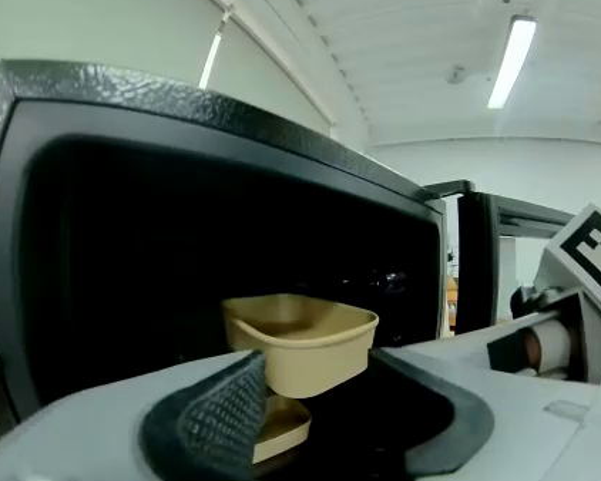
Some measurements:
the spot at column 188, row 154 vs the container at column 299, row 345 closest: The spot at column 188, row 154
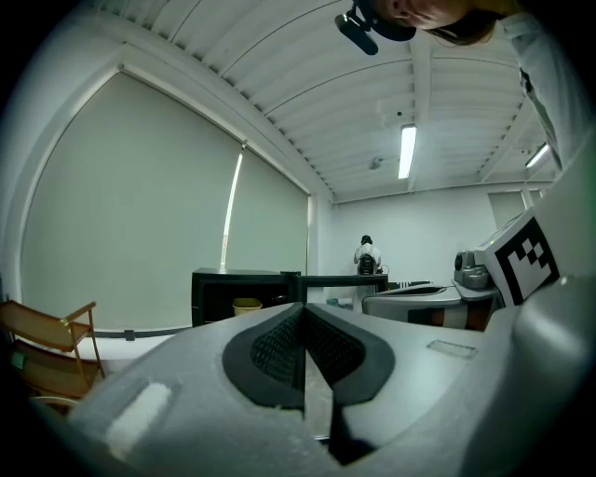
the spot at column 297, row 198 vs the spot at column 246, row 221 closest: The spot at column 246, row 221
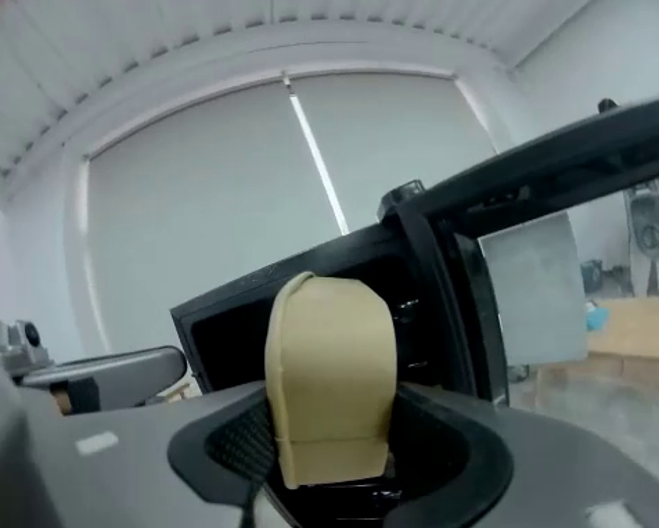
the spot at column 339, row 130 vs the container at column 331, row 381 closest: The container at column 331, row 381
